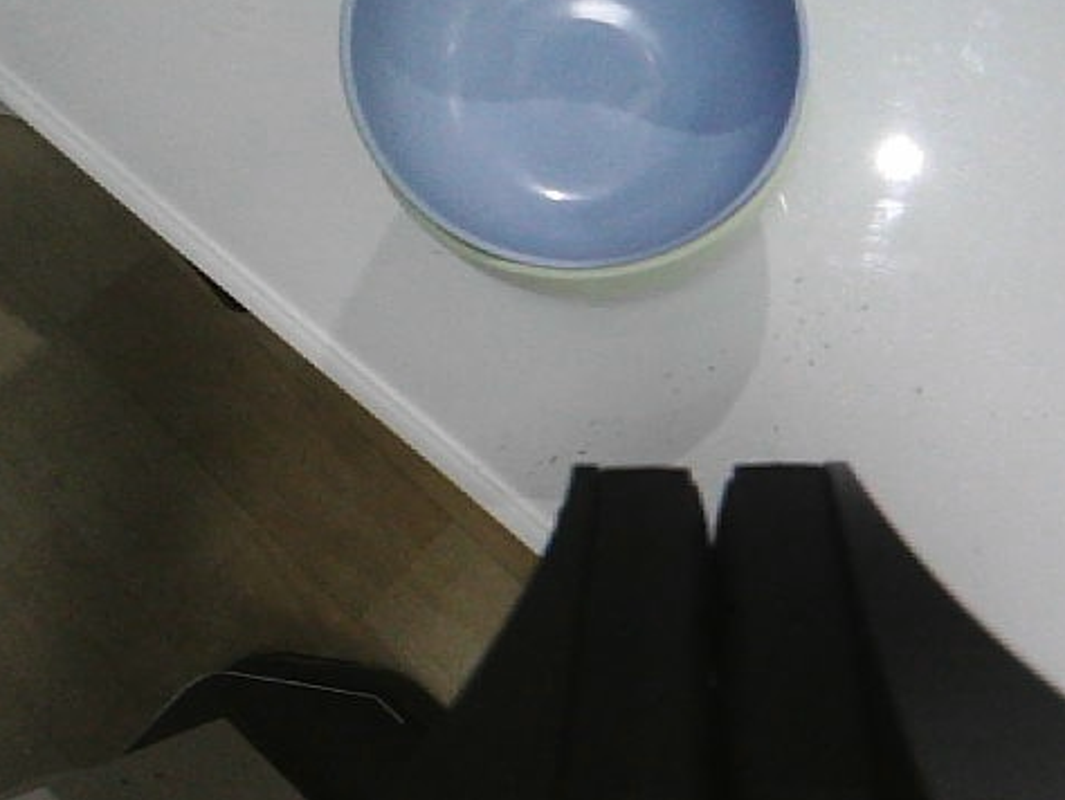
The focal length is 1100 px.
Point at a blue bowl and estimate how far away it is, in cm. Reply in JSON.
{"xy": [576, 46], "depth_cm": 38.4}
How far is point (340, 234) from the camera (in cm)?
38.1
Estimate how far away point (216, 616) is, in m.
1.05
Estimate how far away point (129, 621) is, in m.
1.05
